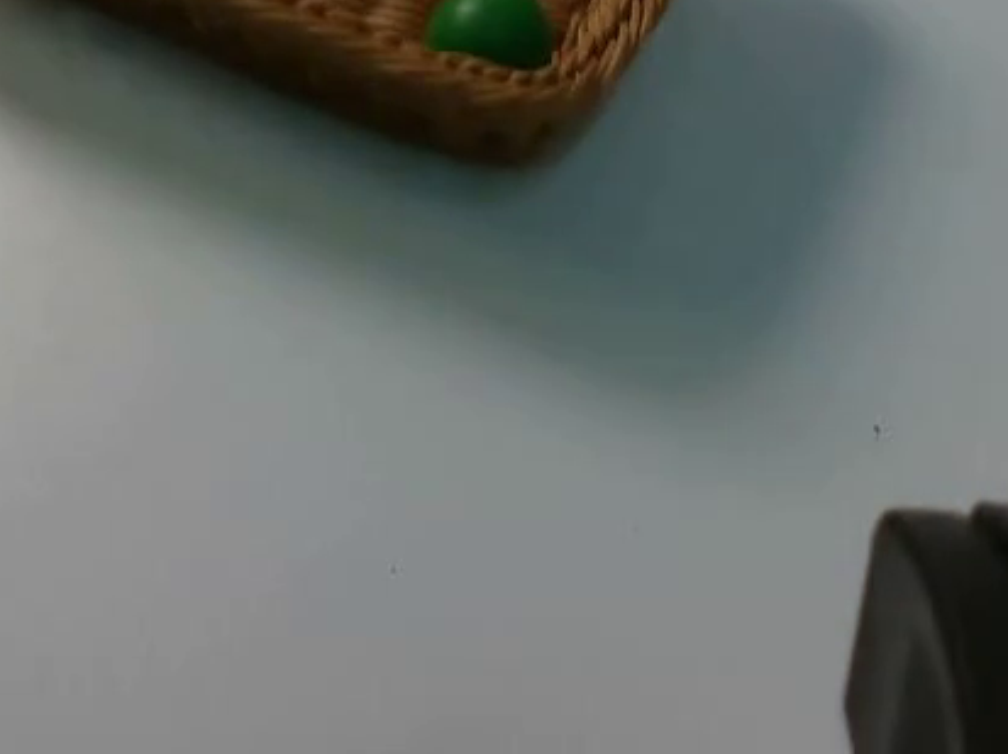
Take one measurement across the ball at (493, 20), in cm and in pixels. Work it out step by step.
Physical size ~ 4.2 cm
Edges: (435, 7), (556, 35)
Size in pixels = sqrt((556 - 435)**2 + (35 - 7)**2) = 124 px
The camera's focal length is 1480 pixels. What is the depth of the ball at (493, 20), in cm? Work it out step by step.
Distance from the camera = focal length * physical size / size in pixels = 1480 * 4.2 / 124 = 50.1 cm
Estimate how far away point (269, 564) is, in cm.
41.2
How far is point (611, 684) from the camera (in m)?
0.40
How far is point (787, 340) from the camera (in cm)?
46.7
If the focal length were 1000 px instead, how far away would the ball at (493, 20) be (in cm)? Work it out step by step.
Distance from the camera = focal length * physical size / size in pixels = 1000 * 4.2 / 124 = 33.9 cm
